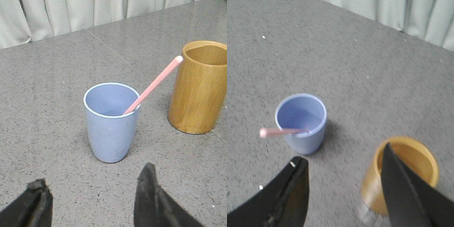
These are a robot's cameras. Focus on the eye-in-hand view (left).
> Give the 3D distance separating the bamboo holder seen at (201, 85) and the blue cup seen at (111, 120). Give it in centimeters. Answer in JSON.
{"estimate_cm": 15.7}
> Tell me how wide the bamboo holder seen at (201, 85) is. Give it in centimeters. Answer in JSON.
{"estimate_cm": 7.6}
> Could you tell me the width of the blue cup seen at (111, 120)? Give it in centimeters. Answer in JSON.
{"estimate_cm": 7.0}
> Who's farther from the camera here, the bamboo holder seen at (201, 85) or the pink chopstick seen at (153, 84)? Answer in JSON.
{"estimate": "bamboo holder"}
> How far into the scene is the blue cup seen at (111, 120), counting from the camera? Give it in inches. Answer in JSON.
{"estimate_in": 15.1}
